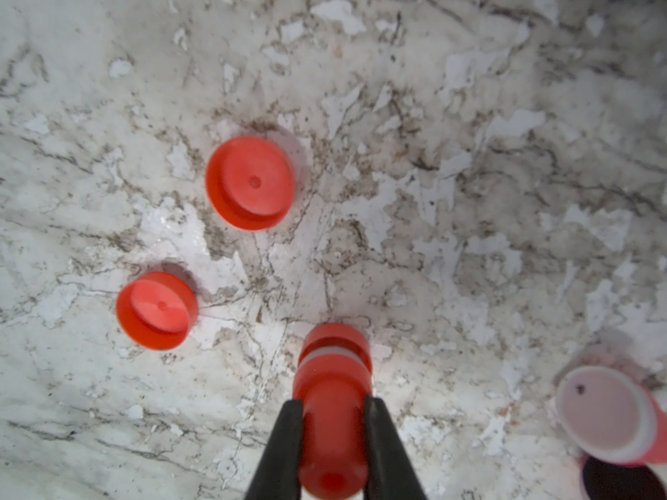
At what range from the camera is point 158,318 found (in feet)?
0.390

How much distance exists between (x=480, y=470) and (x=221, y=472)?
0.114 metres

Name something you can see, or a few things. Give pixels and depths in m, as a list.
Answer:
- marble tabletop [509,101]: 0.091 m
- uncapped red stamp [618,420]: 0.103 m
- loose red cap [249,183]: 0.099 m

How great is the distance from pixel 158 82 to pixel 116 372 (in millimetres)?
108

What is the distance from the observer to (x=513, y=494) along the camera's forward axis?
0.145 meters

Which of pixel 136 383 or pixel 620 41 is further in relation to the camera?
pixel 136 383

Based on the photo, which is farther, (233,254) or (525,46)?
(233,254)

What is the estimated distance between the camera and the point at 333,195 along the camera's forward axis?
0.102m

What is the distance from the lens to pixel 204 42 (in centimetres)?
8.7

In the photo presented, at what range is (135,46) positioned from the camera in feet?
0.290

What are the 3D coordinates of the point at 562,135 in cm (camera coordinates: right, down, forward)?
(6.6, -3.1, 9.3)

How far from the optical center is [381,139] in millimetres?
95

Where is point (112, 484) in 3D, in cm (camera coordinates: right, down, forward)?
(-10.7, 10.5, 15.5)

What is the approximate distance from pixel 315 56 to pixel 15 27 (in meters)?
0.087

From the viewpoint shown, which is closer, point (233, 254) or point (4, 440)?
point (233, 254)

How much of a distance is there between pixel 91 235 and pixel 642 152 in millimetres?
176

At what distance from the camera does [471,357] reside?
121 mm

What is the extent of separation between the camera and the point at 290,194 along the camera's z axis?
9.5cm
